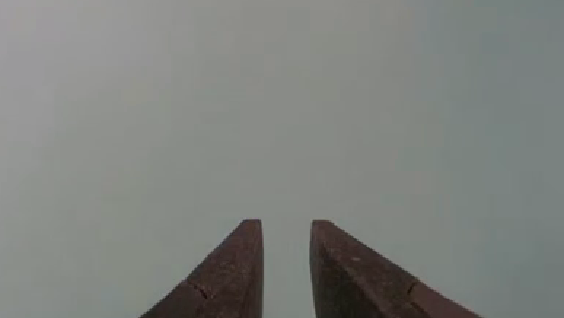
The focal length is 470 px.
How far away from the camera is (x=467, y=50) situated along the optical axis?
8.43 inches

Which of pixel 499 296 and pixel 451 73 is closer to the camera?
pixel 499 296

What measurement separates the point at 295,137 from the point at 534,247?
9.2 cm

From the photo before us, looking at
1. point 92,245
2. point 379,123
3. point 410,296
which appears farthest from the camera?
point 379,123

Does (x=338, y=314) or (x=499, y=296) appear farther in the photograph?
(x=499, y=296)

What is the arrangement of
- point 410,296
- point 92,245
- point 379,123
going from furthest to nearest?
point 379,123
point 92,245
point 410,296

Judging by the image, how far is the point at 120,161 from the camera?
17.5cm

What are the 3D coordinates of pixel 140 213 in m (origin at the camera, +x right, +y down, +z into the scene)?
(-0.051, 0.020, 0.166)

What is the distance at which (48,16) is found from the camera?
0.209 meters

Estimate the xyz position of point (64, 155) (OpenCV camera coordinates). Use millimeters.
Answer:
(-83, -1, 175)

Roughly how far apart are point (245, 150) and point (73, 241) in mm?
70

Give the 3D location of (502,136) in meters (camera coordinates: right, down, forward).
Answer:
(0.086, -0.009, 0.192)

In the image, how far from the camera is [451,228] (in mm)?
171

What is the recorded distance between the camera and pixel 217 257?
0.274ft

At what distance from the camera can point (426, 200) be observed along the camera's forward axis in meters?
0.176

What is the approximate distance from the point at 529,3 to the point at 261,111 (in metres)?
0.143

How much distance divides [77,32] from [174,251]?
0.114 meters

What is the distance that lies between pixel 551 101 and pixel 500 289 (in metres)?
0.088

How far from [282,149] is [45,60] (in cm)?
11.0

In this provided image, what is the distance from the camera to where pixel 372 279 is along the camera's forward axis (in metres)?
0.076

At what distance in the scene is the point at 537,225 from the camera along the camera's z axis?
0.174 m

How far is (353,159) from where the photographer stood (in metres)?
0.183

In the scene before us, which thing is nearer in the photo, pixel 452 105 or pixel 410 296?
pixel 410 296
